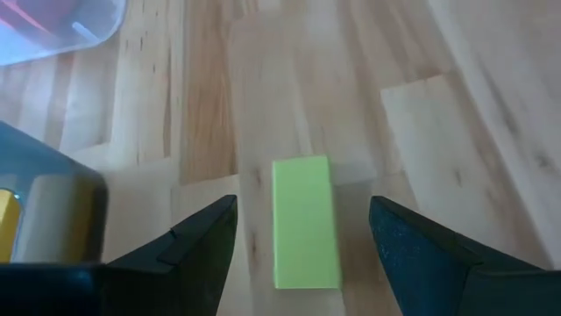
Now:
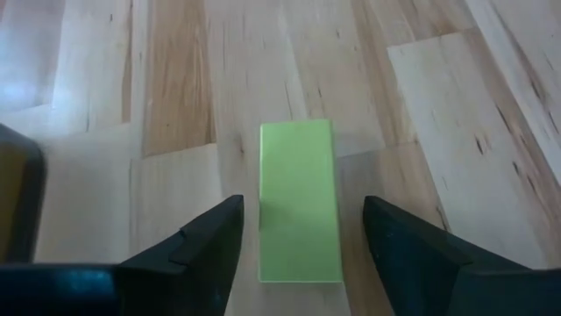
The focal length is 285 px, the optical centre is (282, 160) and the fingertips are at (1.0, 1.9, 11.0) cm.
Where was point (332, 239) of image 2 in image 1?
[330, 250]
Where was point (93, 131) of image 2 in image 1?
[142, 164]
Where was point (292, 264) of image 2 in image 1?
[298, 274]
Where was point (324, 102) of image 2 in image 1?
[325, 137]
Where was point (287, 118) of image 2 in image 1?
[295, 153]
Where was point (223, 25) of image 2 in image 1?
[244, 73]
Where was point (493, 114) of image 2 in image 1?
[470, 148]
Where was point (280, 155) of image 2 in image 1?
[289, 186]
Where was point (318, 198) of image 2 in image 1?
[318, 221]
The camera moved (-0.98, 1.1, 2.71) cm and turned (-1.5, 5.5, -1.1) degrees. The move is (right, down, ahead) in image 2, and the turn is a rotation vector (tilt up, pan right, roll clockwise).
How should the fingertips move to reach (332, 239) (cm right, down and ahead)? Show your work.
Same point in image 1: (330, 250)
Lens distortion: small
Corrected for the turn = (330, 250) rotated by (1.5, -5.5, 1.1) degrees = (300, 242)
Parallax in x = 300 − 332 = -32 px
Pixels from centre = 300 − 282 = 18 px
Depth = (focal length × move right − pixels from centre × move ahead) / parallax = (285 × (-0.98) − 18 × 2.71) / (-32) = (-279.3 − 48.78) / (-32) = -328.08 / (-32) = 10.3 cm
Right of the camera = (x − centre x) × depth / focal length = (332 − 282) × 10.3 / 285 = 1.8 cm
Down from the camera = (y − centre y) × depth / focal length = (239 − 160) × 10.3 / 285 = 2.9 cm
Offset = (right, down, depth) − fingertips = (1.8, 2.9, 10.3) − (1.0, 1.9, 11.0) = (0.8, 1.0, -0.7) cm
Would closing now pinch that exact spot? yes
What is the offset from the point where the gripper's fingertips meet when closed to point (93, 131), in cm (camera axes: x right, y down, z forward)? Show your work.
Same point in image 1: (142, 164)
Lens distortion: small
Corrected for the turn = (142, 164) rotated by (1.5, -5.5, 1.1) degrees = (106, 153)
Parallax in y = 153 − 131 = 22 px
Pixels from centre = 153 − 160 = -7 px
Depth = (focal length × move down − pixels from centre × move ahead) / parallax = (285 × 1.1 − (-7) × 2.71) / 22 = (313.5 − (-18.97)) / 22 = 332.47 / 22 = 15.1 cm
Right of the camera = (x − centre x) × depth / focal length = (93 − 282) × 15.1 / 285 = -10.0 cm
Down from the camera = (y − centre y) × depth / focal length = (131 − 160) × 15.1 / 285 = -1.5 cm
Offset = (right, down, depth) − fingertips = (-10.0, -1.5, 15.1) − (1.0, 1.9, 11.0) = (-11.0, -3.4, 4.1) cm
Would closing now pinch that exact spot? no
